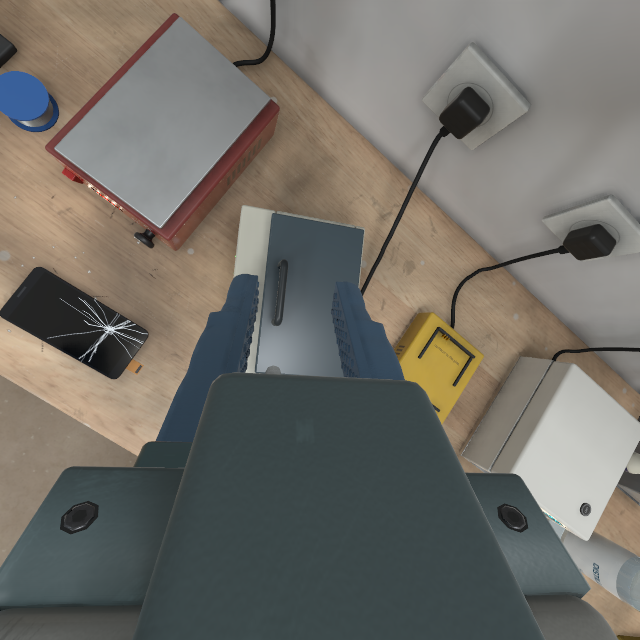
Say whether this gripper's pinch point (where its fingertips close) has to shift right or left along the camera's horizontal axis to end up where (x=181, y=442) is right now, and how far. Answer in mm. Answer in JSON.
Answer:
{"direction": "left", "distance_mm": 17}

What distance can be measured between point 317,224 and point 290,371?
162 mm

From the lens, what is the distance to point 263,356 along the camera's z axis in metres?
0.370

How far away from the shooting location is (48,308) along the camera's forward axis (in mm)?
418

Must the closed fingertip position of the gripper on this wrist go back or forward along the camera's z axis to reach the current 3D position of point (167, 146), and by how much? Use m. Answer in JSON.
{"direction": "forward", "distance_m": 0.215}

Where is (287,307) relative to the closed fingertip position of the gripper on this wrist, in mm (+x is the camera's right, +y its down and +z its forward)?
(-23, -1, 209)

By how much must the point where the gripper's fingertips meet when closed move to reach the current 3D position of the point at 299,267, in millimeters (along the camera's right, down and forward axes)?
(-11, -44, 213)

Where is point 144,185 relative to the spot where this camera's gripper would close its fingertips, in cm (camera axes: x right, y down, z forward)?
(-17.5, -13.1, 20.9)

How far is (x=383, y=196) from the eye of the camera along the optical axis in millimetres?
532

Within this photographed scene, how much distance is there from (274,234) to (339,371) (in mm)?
164

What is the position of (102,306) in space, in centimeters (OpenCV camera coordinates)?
(-26.6, -1.6, 43.3)

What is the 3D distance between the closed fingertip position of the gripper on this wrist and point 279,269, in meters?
0.214

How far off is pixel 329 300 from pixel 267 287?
6.9 cm

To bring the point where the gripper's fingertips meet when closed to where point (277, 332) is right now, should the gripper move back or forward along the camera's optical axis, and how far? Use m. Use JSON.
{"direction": "forward", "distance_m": 0.206}

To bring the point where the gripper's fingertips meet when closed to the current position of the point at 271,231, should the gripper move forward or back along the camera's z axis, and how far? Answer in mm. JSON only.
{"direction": "forward", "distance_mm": 205}

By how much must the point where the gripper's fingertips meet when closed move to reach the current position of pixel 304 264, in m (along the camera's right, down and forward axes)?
(-0.005, -0.048, 0.214)

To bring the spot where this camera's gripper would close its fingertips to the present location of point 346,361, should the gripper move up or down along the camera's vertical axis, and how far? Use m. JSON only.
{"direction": "down", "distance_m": 0.027}

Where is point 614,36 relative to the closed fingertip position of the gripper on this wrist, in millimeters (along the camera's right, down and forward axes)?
(233, -201, 99)

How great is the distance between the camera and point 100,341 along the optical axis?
0.432 metres

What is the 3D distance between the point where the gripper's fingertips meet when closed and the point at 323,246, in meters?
0.230
